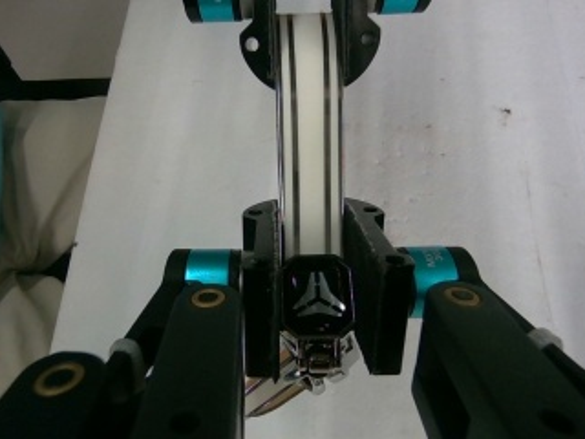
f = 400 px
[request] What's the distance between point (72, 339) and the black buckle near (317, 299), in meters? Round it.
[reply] I get 0.18 m.
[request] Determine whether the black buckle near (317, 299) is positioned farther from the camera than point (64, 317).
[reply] nope
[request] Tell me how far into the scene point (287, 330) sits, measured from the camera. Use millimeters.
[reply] Its depth is about 88 mm.
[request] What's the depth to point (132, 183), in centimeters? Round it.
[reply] That's 24 cm.
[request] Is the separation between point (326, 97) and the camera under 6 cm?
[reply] nope
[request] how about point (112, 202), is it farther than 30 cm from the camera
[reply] nope
